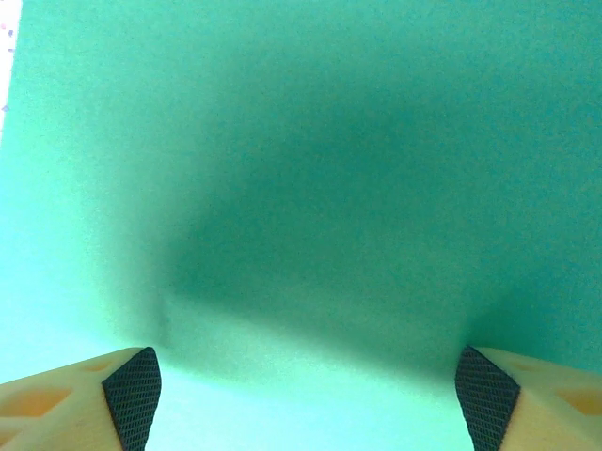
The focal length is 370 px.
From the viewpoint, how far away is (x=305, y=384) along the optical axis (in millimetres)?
101

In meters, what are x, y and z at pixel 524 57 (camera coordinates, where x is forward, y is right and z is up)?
(0.077, 0.047, 0.036)

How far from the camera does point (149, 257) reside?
0.321 ft

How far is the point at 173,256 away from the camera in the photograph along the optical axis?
97 millimetres

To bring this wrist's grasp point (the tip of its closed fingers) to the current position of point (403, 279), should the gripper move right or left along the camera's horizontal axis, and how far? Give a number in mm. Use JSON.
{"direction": "right", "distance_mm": 24}

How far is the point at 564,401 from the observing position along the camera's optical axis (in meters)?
0.069

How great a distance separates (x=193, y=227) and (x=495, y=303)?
77 millimetres

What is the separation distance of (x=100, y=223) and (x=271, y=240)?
46 millimetres

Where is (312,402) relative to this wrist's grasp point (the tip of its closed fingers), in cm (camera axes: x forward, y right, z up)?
(0.9, 0.2, -1.4)

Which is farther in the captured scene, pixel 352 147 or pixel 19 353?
pixel 19 353

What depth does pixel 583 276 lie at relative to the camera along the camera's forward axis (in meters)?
0.085

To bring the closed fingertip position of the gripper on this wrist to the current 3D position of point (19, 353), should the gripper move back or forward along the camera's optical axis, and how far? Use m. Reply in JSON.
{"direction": "forward", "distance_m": 0.019}

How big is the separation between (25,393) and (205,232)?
0.048 metres

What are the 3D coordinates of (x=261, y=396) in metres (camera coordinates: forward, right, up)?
(0.104, -0.012, -0.047)

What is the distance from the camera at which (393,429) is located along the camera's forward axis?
0.101m

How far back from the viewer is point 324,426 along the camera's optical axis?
104 millimetres

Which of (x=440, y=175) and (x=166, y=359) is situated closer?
(x=440, y=175)

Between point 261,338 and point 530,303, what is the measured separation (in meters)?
0.068

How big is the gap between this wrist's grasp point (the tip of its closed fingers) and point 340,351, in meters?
0.010

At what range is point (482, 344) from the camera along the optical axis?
3.62 inches

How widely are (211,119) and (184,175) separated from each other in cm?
1.5

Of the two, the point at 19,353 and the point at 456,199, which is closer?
the point at 456,199

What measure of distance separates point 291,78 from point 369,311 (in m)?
0.060

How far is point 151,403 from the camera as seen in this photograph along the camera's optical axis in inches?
3.58

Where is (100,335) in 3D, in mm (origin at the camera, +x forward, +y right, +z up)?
(106, -59, -31)
